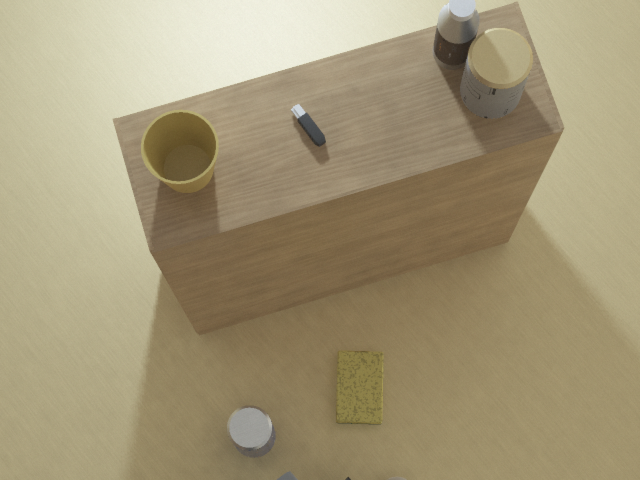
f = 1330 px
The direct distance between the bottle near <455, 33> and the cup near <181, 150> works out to one foot.
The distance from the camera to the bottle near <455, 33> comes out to five feet.
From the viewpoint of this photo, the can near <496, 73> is five feet away.
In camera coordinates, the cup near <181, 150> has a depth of five feet.
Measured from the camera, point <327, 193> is five feet away.
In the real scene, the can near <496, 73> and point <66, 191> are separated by three feet, point to point.
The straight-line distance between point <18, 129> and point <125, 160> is two feet.
